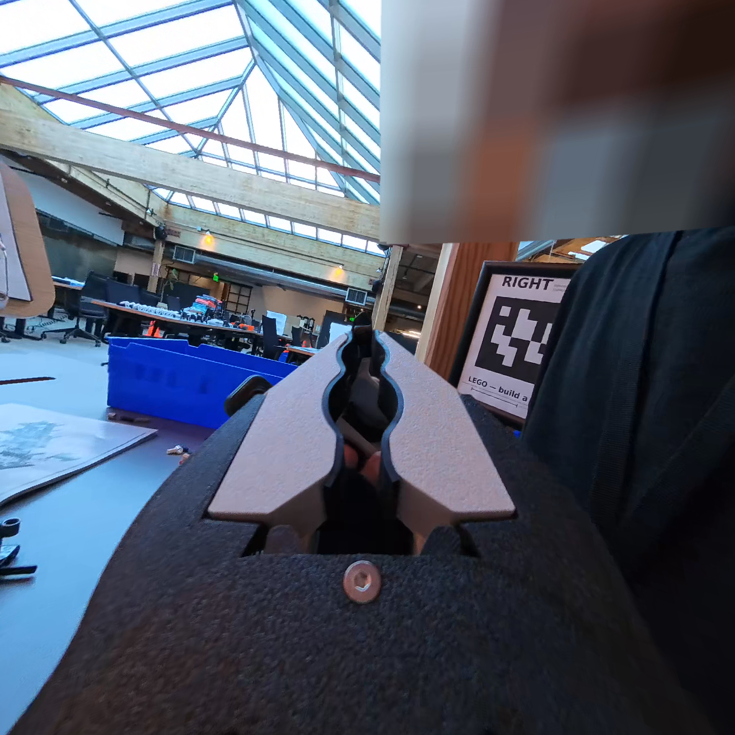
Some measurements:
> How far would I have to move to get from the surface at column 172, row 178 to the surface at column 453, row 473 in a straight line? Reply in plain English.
About 650 cm apart.
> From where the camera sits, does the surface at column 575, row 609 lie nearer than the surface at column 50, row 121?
Yes
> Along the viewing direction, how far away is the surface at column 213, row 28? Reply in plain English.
440 cm from the camera.
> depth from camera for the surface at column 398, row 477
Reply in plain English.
Close to 7 cm.
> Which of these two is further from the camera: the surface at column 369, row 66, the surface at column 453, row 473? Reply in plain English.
Probably the surface at column 369, row 66.
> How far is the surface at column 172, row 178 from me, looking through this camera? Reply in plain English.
I'd estimate 491 cm.
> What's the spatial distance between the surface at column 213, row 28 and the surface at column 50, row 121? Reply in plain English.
Around 285 cm.
